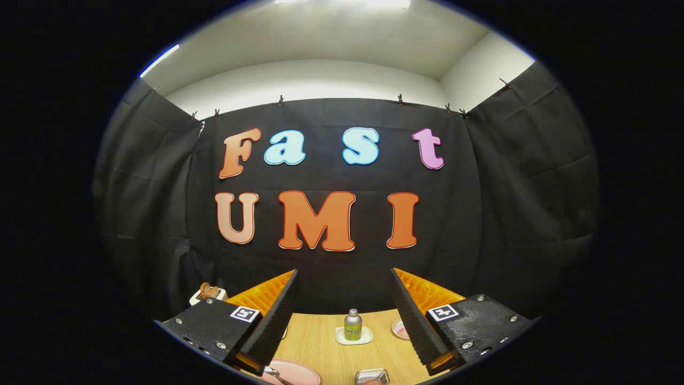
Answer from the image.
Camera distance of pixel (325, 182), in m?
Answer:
0.775 metres
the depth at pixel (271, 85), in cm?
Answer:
116.0 centimetres
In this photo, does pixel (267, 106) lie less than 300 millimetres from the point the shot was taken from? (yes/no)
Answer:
no
